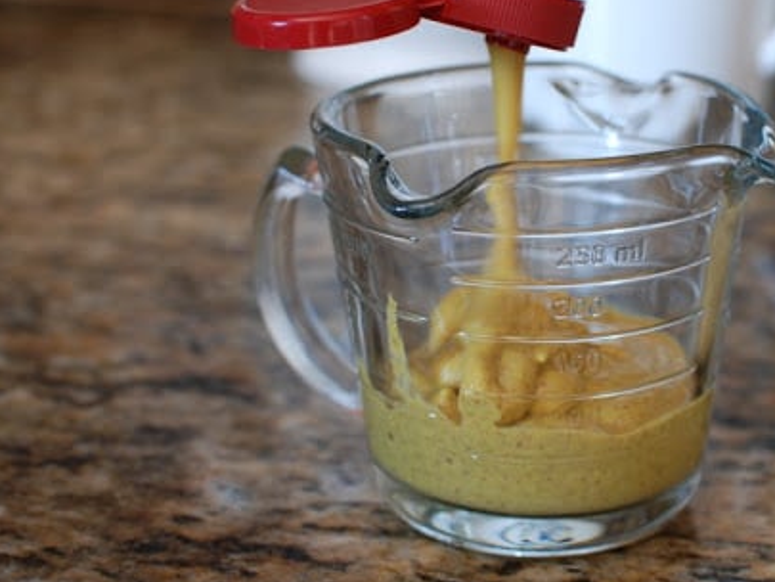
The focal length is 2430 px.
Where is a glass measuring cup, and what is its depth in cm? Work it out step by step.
Position in the image: (517, 293)
Edge pixels: (525, 554), (529, 67)
Size in pixels = sqrt((529 - 525)^2 + (554 - 67)^2) = 487 px
Actual size: about 10.7 cm
Depth = focal length * actual size / size in pixels = 2430 * 10.7 / 487 = 53.4 cm
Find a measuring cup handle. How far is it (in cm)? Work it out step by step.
Position in the image: (297, 280)
Edge pixels: (282, 154), (328, 397)
Size in pixels = sqrt((328 - 282)^2 + (397 - 154)^2) = 247 px
Actual size: about 5.9 cm
Depth = focal length * actual size / size in pixels = 2430 * 5.9 / 247 = 58.0 cm
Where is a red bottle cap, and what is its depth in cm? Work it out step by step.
Position in the image: (406, 8)
Edge pixels: (234, 12), (582, 4)
Size in pixels = sqrt((582 - 234)^2 + (12 - 4)^2) = 348 px
Actual size: about 7.3 cm
Depth = focal length * actual size / size in pixels = 2430 * 7.3 / 348 = 51.0 cm
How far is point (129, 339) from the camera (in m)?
0.648
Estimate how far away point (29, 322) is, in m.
0.659
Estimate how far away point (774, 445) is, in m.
0.588
